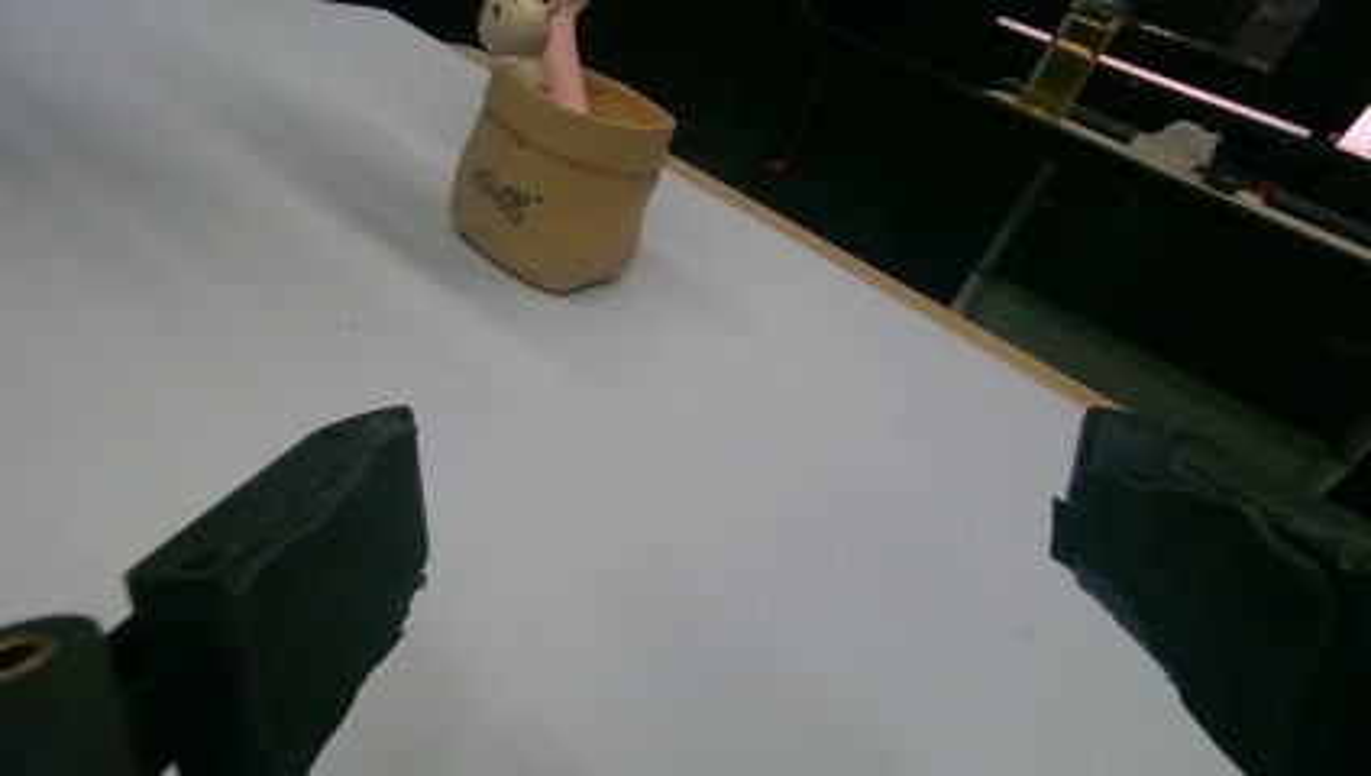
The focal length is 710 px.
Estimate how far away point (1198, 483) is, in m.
0.068
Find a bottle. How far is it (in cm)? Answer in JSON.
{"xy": [1055, 82], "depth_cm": 111.3}
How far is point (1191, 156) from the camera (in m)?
1.048
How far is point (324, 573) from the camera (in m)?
0.067
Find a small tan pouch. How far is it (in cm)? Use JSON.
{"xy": [557, 169], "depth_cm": 27.0}
